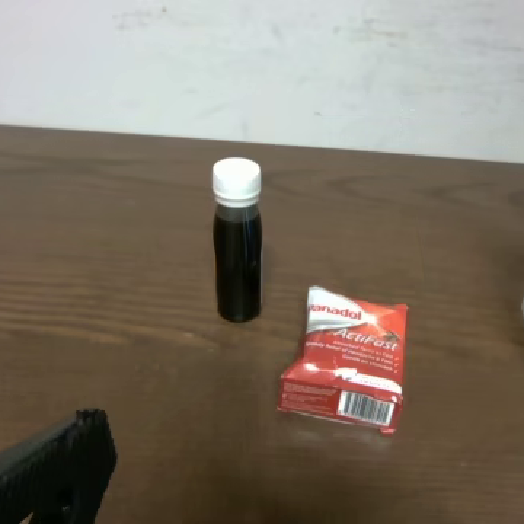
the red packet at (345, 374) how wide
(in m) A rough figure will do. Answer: Roughly 0.06 metres.
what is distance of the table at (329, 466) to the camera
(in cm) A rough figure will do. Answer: It's 26 centimetres away.
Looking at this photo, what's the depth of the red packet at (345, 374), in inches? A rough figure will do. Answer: The camera is 11 inches from the red packet at (345, 374).
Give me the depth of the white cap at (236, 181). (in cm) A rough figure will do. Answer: The white cap at (236, 181) sits about 29 centimetres away.
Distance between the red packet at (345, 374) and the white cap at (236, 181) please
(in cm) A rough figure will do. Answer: Just about 13 centimetres.
